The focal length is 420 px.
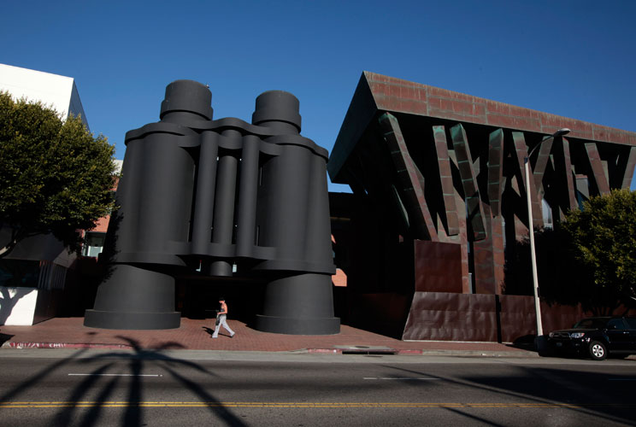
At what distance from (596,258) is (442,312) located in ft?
27.6

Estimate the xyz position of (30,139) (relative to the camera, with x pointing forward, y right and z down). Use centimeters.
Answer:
(1534, -1057, -272)

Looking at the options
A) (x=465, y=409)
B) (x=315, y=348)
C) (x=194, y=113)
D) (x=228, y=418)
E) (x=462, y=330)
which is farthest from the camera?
(x=194, y=113)

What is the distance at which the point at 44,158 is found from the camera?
15648mm

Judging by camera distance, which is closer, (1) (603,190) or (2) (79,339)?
(2) (79,339)

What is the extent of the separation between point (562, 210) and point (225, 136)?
78.3 ft

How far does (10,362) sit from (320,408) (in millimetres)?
8755

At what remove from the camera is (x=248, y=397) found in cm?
763

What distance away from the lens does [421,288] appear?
2220 cm

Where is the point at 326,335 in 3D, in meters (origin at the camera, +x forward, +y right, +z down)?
(23.33, 0.50, 6.81)

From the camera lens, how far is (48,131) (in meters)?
16.2

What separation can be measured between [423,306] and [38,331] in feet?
60.0

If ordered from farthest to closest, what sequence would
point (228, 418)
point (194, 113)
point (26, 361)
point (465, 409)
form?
point (194, 113)
point (26, 361)
point (465, 409)
point (228, 418)

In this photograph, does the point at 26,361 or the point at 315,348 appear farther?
the point at 315,348

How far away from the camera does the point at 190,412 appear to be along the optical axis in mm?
6426

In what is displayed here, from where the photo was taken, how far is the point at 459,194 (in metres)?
28.6

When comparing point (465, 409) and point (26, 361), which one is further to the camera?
point (26, 361)

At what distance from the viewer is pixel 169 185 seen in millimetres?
23297

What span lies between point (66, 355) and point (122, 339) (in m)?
4.87

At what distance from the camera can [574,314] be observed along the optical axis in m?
24.5

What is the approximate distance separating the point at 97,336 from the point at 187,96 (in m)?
15.0

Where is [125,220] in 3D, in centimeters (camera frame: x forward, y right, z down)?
(2314, -1068, 40)

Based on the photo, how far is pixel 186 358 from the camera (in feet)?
43.5
